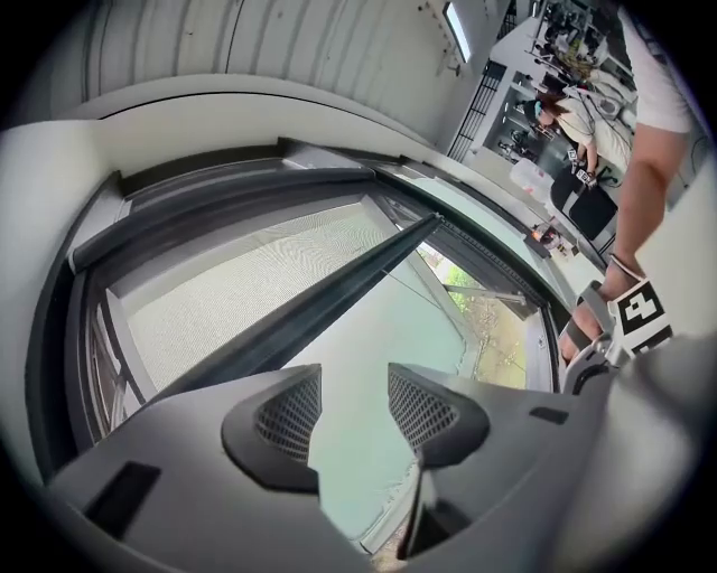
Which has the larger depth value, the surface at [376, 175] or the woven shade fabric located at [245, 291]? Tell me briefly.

The surface at [376, 175], by depth.

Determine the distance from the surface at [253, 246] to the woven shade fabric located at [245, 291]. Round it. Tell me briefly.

Roughly 11 centimetres in a straight line.

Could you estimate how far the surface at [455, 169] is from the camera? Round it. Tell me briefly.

Depth: 224 centimetres.

